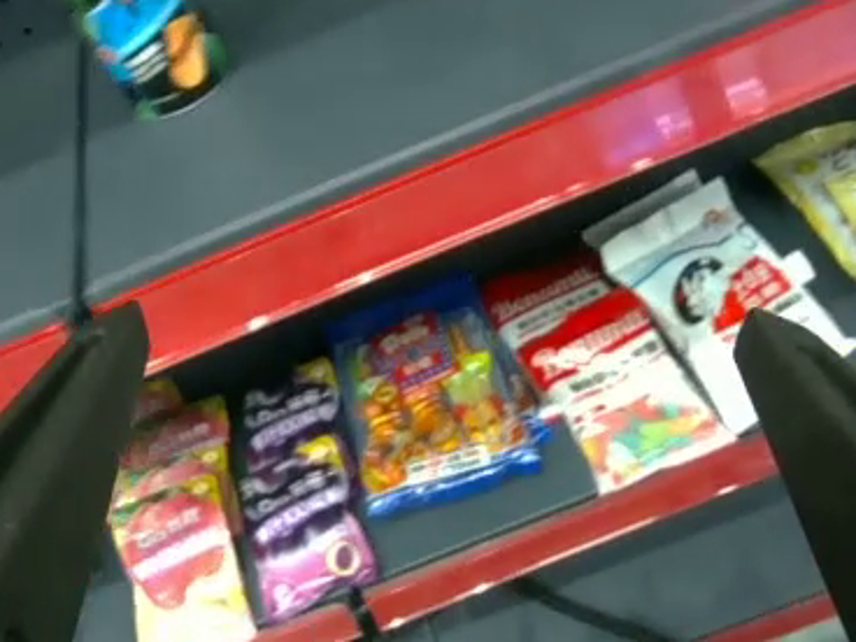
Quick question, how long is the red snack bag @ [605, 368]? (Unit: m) 0.166 m
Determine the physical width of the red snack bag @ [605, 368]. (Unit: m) 0.108 m
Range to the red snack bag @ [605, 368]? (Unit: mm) 699 mm
